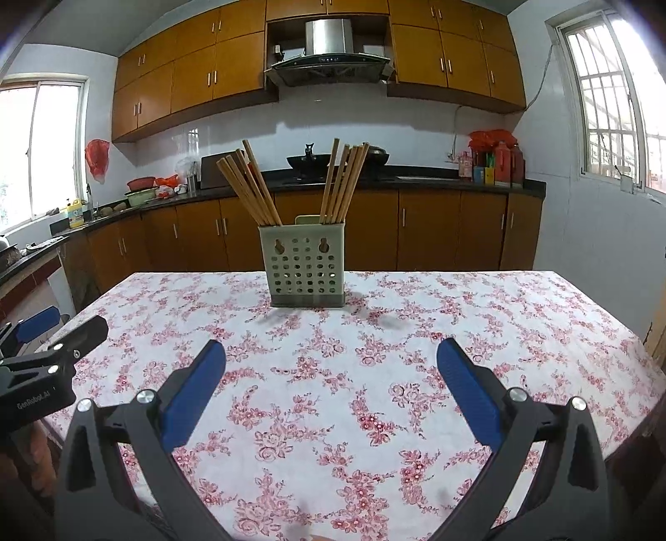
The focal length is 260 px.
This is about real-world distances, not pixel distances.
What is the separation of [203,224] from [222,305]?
1373 mm

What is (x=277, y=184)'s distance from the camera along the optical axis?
1.620 meters

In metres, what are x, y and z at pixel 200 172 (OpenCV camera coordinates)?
(-1.184, -0.887, 1.955)

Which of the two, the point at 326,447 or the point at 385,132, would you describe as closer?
the point at 326,447

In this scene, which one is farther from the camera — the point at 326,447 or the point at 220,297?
the point at 220,297

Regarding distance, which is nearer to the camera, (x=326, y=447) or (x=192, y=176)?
(x=326, y=447)

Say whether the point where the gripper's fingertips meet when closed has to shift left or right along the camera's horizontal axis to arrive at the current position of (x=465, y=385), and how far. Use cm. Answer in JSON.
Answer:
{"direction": "right", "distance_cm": 5.1}

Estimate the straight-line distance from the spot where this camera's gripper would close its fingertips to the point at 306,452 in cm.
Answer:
14.3

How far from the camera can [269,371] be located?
0.289 meters

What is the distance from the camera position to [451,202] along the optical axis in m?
1.455

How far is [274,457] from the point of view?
0.598ft

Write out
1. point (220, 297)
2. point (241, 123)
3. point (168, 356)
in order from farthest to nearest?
point (241, 123) → point (220, 297) → point (168, 356)

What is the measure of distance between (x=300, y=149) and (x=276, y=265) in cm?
178.5

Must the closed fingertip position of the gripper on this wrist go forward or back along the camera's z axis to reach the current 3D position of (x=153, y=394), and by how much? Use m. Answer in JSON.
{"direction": "back", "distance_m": 0.066}

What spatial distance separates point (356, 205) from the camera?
4.928ft

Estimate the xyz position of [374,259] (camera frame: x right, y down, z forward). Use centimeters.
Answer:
(27.3, -7.9, 163.5)

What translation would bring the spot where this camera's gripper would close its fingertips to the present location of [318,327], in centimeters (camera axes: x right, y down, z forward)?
(-2.1, 4.7, 24.8)

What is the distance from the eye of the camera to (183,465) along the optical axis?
157 millimetres

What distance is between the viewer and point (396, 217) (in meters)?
1.519

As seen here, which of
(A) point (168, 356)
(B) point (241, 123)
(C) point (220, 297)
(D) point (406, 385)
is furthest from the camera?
(B) point (241, 123)

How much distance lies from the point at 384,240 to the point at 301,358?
1.356m

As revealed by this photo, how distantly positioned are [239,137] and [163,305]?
6.314 feet

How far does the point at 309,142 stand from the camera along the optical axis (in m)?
1.869

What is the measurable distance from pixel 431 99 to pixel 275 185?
146.1cm

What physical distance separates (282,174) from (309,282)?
5.822 feet

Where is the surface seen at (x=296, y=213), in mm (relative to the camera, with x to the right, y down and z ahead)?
(-220, -359, 1537)

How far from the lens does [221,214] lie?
154.6cm
